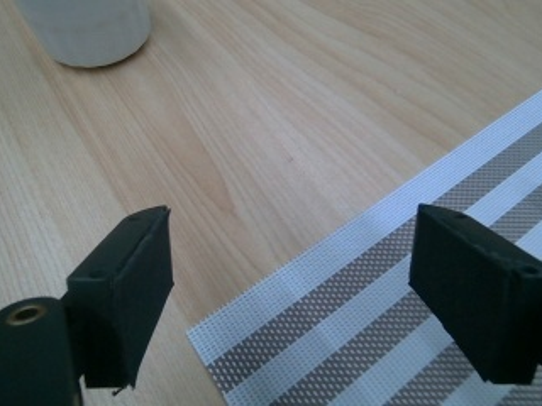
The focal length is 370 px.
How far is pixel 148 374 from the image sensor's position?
0.129 m

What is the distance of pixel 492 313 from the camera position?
71 mm

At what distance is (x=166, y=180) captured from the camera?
0.167 meters

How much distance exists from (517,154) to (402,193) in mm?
66

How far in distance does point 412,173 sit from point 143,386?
145mm

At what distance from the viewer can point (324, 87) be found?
0.200 m

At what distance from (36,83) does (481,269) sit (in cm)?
21.9

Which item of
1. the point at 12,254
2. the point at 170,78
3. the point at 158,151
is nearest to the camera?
the point at 12,254

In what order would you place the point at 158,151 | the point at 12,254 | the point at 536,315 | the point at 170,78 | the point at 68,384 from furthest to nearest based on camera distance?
the point at 170,78, the point at 158,151, the point at 12,254, the point at 536,315, the point at 68,384

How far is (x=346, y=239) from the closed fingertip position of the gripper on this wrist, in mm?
53

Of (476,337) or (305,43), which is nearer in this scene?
(476,337)

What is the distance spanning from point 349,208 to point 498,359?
3.88 inches

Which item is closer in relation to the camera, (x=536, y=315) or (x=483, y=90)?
(x=536, y=315)

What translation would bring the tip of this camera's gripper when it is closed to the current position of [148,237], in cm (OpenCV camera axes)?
(-3.3, 0.1, -3.1)

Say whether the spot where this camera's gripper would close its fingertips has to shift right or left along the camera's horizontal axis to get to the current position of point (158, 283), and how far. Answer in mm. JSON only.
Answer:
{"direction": "left", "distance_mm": 33}

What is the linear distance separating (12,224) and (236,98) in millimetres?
119

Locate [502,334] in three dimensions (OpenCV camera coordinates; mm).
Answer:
(43, 24, 69)

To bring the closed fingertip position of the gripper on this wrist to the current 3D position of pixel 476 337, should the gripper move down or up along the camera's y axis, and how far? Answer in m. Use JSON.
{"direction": "down", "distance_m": 0.021}

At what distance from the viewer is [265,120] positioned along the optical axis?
0.612 ft

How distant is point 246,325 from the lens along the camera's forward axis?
139 millimetres

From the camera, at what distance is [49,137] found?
17.6 centimetres

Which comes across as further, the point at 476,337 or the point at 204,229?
the point at 204,229

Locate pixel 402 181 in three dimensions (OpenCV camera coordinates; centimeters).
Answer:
(6.1, -1.0, 17.3)

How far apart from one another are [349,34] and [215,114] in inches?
3.94

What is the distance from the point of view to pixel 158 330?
13.6cm

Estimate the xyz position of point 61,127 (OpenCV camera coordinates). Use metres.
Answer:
(-0.104, -0.037, 0.179)

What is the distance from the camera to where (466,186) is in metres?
0.174
